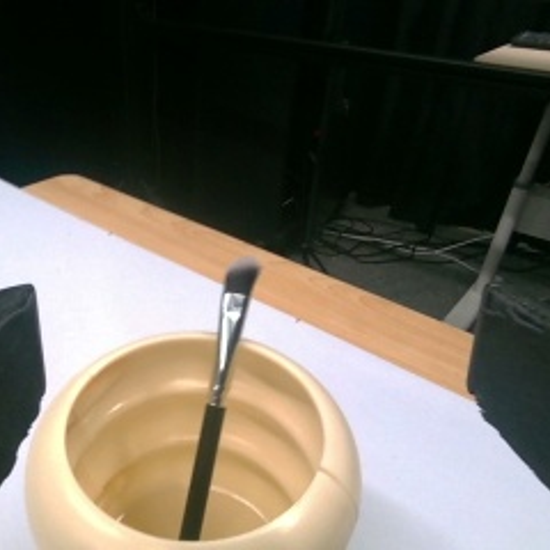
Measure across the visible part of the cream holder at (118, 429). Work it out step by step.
Actual size ≈ 9.6 cm
Opposite edges: (33, 441), (354, 441)
Apparent size = 354 - 33 = 321 px
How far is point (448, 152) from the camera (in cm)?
177.9
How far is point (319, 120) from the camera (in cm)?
142.5
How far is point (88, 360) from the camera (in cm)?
31.8
